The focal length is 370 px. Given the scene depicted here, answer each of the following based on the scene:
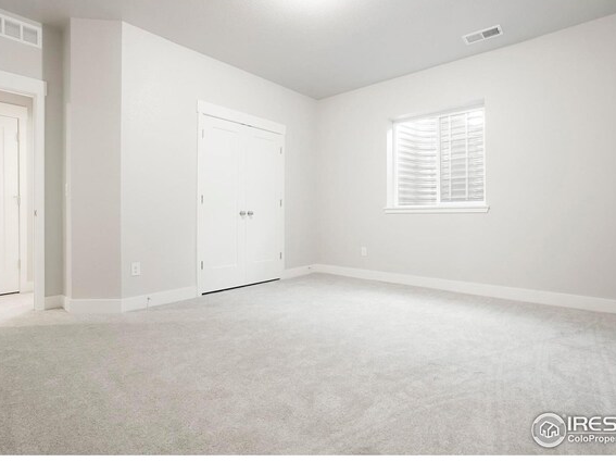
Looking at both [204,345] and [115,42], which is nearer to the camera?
[204,345]

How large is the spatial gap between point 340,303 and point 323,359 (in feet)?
4.87

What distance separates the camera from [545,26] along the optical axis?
343 centimetres

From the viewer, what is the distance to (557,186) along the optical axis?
3527mm

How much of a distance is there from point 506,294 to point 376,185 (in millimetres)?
2128

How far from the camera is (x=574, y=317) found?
3.07 metres

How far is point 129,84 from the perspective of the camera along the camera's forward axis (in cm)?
354

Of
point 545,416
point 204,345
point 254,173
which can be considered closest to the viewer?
point 545,416

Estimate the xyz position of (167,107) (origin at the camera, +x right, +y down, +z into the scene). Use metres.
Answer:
(-1.44, -1.27, 3.84)

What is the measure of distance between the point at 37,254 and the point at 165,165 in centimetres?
144

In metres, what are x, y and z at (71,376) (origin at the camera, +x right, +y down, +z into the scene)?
(-1.28, 0.79, 2.01)

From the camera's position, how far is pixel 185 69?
3981mm

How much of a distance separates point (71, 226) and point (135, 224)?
534mm

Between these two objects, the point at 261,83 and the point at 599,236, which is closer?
the point at 599,236

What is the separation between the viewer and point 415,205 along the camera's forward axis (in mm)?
4713

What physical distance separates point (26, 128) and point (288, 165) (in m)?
3.19

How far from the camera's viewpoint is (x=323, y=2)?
312 cm

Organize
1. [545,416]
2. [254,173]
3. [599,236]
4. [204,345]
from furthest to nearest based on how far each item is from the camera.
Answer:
[254,173], [599,236], [204,345], [545,416]

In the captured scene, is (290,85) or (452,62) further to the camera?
(290,85)

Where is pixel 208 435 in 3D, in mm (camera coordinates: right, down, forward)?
(-387, 794, 1426)

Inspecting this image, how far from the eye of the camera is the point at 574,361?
214 cm

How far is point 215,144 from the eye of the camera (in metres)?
4.29

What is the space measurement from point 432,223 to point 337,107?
2304 millimetres
